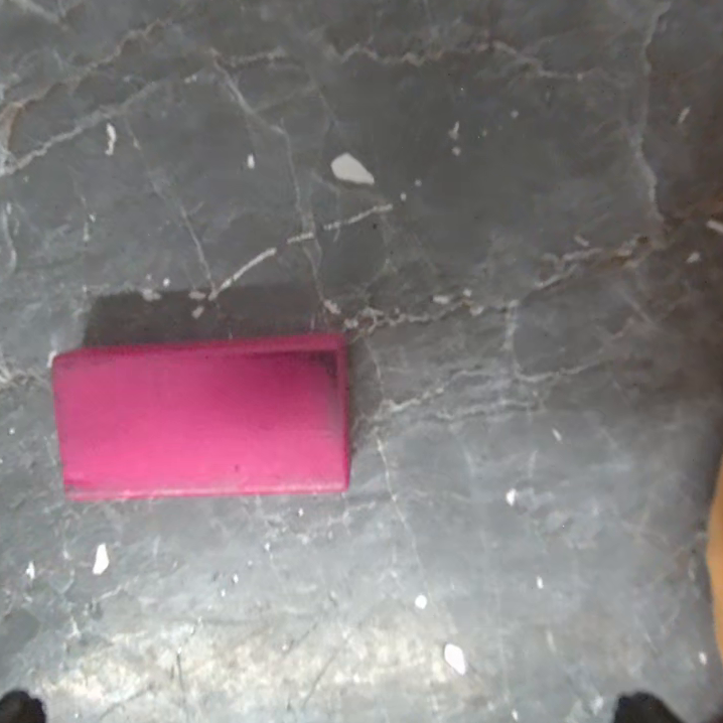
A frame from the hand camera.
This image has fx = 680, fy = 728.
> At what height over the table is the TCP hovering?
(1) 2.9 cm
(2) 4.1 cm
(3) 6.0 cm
(3)
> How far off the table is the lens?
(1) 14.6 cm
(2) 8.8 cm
(1)
